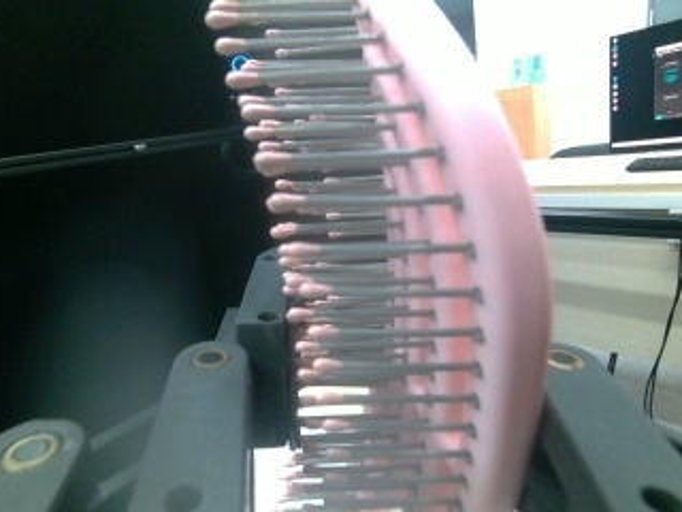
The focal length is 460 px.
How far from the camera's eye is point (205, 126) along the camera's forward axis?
1.382m

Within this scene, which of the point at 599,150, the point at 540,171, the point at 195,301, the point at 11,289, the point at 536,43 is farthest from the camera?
the point at 536,43

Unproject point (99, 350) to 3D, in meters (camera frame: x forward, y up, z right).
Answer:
(1.212, -0.256, -0.653)

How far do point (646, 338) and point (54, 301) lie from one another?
5.058ft

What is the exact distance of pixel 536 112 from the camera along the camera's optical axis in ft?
12.100

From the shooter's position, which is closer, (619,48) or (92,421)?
(92,421)

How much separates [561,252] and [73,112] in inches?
53.87

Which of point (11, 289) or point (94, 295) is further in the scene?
point (94, 295)

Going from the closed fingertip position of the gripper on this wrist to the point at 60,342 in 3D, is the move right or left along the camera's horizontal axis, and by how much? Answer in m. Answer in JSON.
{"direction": "left", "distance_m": 0.714}

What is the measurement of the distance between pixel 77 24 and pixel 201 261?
2.293 ft

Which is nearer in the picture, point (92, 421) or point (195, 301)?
point (92, 421)

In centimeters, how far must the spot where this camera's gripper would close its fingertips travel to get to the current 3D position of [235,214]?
142.4

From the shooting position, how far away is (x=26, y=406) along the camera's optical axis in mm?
1084

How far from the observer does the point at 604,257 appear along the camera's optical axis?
1292 mm

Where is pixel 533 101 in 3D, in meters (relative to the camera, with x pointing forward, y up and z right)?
(3.669, 1.204, 1.496)

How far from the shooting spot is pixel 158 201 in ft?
4.244

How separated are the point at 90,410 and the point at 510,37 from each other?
3.908m

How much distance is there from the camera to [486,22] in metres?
3.827

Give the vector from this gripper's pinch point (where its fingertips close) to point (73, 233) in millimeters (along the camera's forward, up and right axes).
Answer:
(1017, 63, -678)

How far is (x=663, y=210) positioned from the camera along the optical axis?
0.923 metres

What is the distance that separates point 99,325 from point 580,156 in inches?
67.15

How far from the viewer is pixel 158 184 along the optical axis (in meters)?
1.287

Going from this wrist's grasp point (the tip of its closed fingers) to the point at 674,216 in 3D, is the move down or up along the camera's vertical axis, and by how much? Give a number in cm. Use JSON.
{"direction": "up", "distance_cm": 7.8}

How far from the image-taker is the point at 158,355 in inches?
52.94

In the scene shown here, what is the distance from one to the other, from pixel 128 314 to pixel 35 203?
38.0cm

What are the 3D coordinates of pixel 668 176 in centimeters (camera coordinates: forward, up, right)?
(122.1, 20.5, 83.5)

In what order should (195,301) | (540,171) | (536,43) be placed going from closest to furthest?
(195,301)
(540,171)
(536,43)
